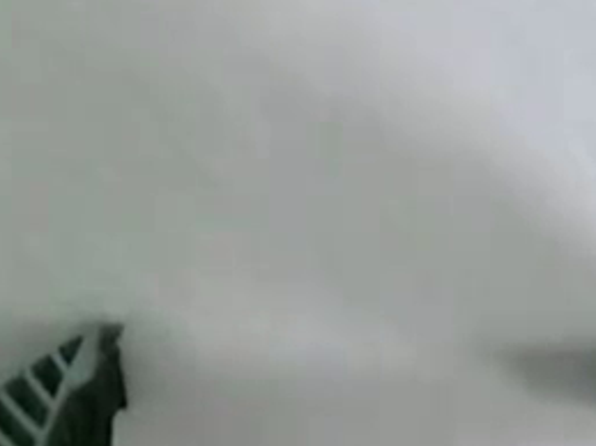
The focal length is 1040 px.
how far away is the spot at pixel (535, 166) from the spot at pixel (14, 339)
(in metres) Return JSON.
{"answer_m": 0.065}
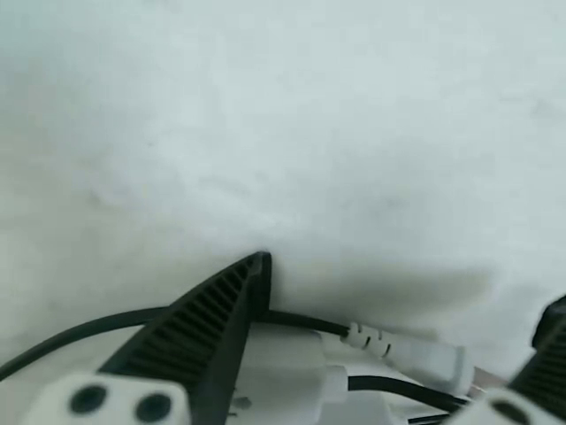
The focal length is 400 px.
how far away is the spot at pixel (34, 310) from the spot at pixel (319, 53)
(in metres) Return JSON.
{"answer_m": 0.123}
